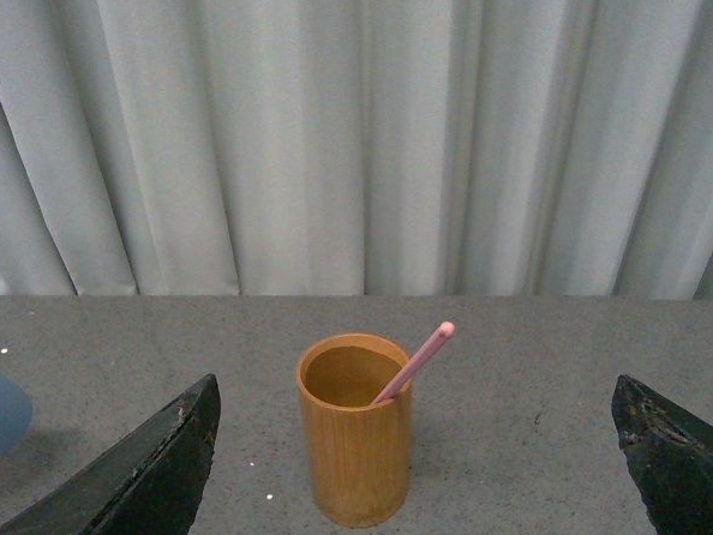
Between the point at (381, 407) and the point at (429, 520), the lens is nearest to the point at (381, 407).
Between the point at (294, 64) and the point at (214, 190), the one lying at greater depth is the point at (214, 190).
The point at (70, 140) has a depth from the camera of 0.55 m.
